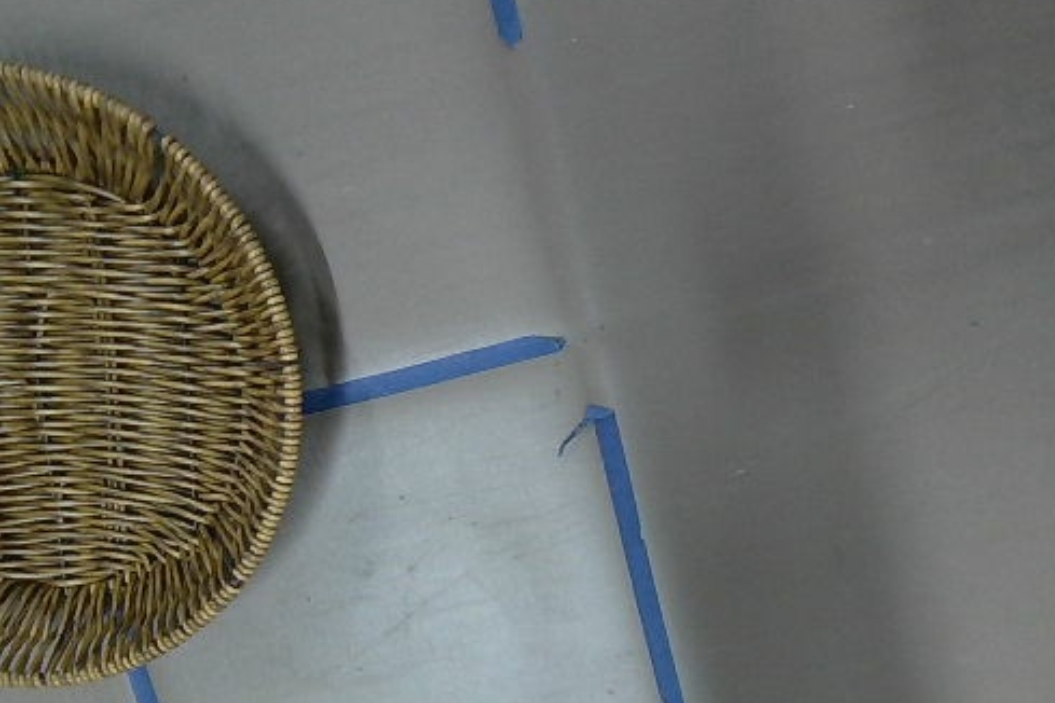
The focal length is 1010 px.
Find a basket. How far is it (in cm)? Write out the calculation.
Position in the image: (91, 292)
Edges: (99, 93), (99, 678)
Span in the image = 678 - 93 = 585 px
Real span ≈ 23.4 cm
Depth = focal length · real span / span in the image = 1010 · 23.4 / 585 = 40.4 cm
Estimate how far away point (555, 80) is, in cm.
40.6
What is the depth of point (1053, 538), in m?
0.434
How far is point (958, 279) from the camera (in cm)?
41.5
